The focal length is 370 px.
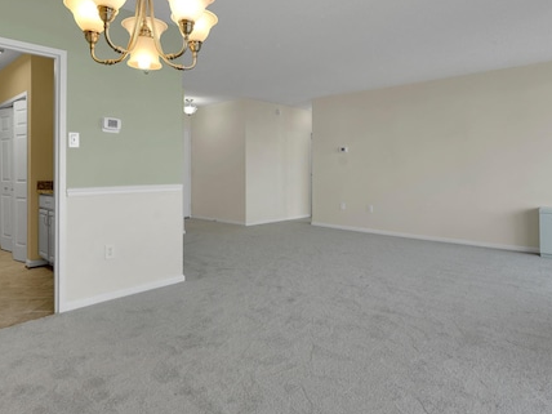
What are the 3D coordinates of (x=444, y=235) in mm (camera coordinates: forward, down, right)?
(5939, 440, 2710)

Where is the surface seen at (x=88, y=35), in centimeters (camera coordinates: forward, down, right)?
(178, -85, -93)

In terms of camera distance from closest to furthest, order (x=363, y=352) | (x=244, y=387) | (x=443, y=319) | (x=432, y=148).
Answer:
(x=244, y=387) < (x=363, y=352) < (x=443, y=319) < (x=432, y=148)

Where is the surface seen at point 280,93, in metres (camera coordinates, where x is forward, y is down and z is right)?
(6.94, -2.20, 0.09)

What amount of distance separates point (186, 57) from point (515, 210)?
5.04 meters

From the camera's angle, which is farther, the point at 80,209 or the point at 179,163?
the point at 179,163

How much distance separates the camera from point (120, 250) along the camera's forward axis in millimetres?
3371

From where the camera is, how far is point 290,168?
8.54 m

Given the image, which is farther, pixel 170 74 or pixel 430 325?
pixel 170 74

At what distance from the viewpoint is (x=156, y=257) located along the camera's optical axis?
11.9ft

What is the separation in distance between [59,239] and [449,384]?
2.91 m

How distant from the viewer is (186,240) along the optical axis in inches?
238

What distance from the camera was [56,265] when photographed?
9.90 ft

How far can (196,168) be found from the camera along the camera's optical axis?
28.7 ft

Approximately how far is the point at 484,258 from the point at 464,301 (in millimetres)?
1857

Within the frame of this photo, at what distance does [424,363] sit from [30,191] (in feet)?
15.5

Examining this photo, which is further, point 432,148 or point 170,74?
point 432,148

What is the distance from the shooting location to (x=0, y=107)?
5.46 m

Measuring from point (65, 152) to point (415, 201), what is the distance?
17.1 ft

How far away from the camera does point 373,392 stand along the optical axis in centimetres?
194

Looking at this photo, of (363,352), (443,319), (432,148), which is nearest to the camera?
(363,352)

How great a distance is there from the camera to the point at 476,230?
5.61 metres

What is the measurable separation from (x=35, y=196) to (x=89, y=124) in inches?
85.7
